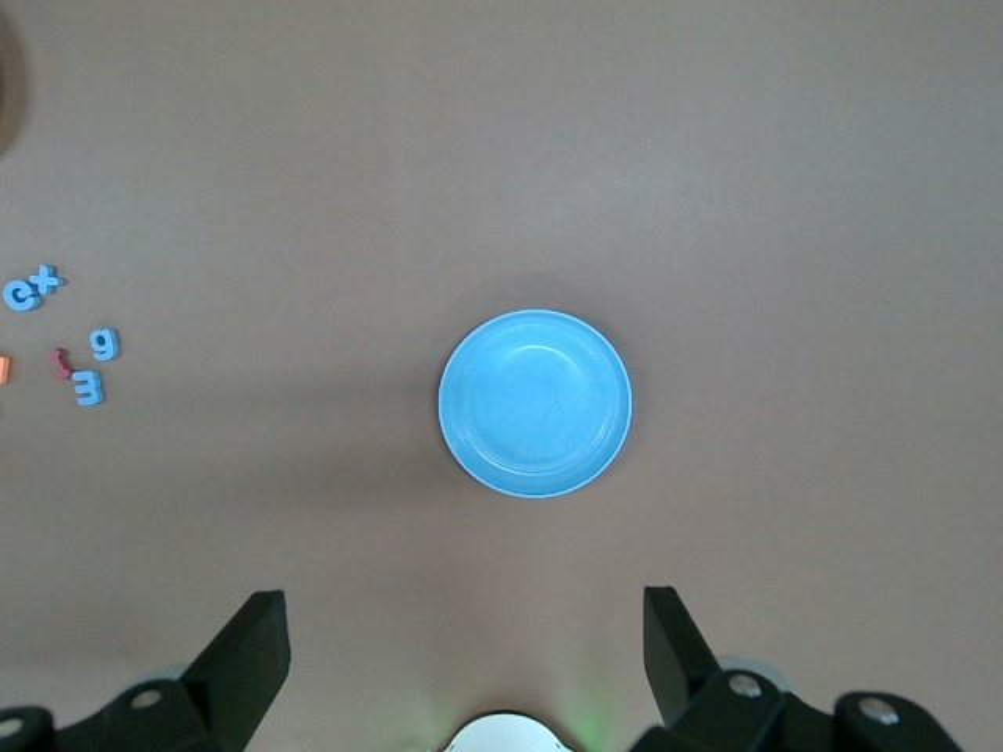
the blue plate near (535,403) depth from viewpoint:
64 cm
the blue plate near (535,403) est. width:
20 cm
